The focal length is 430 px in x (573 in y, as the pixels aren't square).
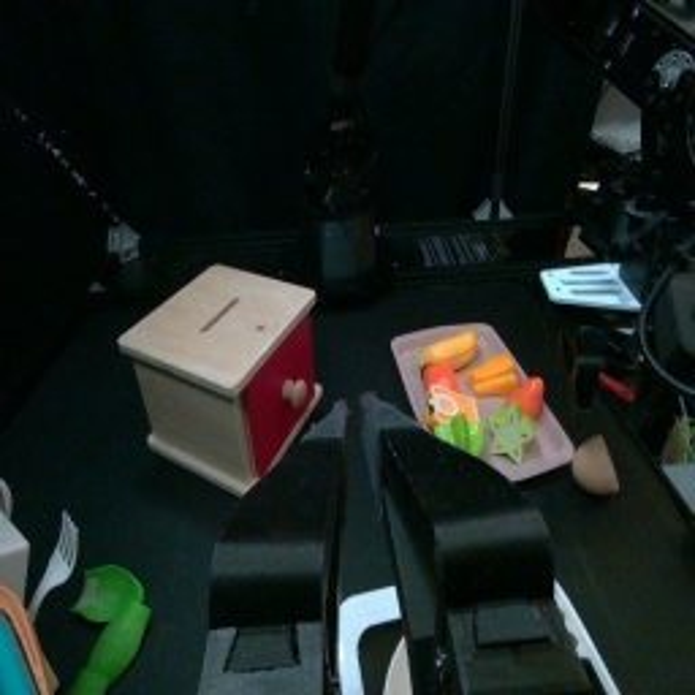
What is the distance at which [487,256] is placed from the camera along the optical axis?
73.7 cm

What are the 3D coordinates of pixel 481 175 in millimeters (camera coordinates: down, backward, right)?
(-271, -873, 273)

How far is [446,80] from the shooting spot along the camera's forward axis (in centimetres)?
81.1

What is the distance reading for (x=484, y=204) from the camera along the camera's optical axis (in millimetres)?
875

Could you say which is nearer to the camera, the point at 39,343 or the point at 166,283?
the point at 39,343

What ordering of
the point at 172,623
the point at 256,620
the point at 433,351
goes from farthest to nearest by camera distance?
1. the point at 433,351
2. the point at 172,623
3. the point at 256,620

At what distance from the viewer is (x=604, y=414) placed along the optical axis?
1.521 feet

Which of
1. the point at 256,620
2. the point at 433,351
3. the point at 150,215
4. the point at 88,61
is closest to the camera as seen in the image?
the point at 256,620

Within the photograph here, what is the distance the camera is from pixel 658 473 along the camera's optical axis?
15.92 inches

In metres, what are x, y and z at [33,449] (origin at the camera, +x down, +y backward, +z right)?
(0.080, -0.455, -0.341)

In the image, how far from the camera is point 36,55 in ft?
1.79

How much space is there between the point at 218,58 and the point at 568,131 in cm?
70.7

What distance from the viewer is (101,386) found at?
52.3cm

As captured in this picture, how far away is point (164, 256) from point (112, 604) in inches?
21.10

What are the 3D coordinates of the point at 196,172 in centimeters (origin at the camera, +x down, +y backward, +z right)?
(-23.9, -75.7, -27.2)

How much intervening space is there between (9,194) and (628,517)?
71.2 cm

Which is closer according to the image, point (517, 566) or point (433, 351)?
point (517, 566)

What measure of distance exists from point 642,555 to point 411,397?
0.766 feet

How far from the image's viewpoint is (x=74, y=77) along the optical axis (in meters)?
0.62

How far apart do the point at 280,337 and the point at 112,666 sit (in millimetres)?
227

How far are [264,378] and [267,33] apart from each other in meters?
0.53

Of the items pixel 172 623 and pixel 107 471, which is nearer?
pixel 172 623

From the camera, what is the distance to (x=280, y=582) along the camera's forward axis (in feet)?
0.23
